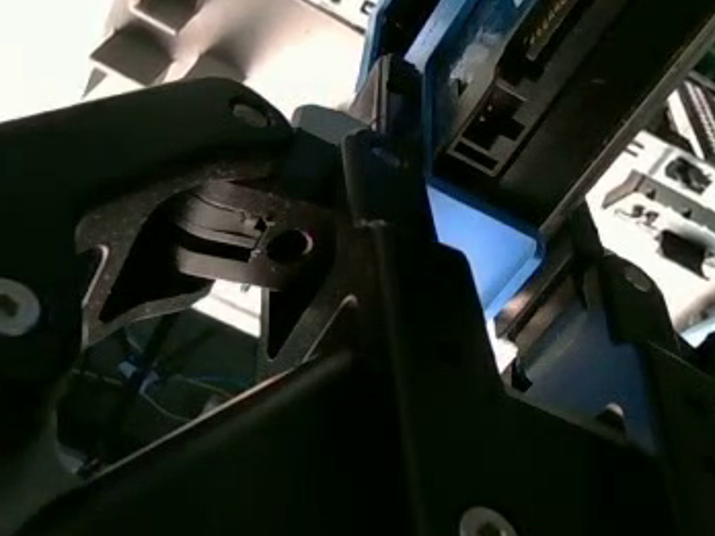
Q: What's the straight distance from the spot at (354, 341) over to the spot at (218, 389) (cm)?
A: approximately 180.3 centimeters
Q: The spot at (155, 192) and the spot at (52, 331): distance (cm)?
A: approximately 2.7 centimeters
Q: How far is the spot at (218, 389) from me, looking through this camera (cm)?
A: approximately 184.8 centimeters
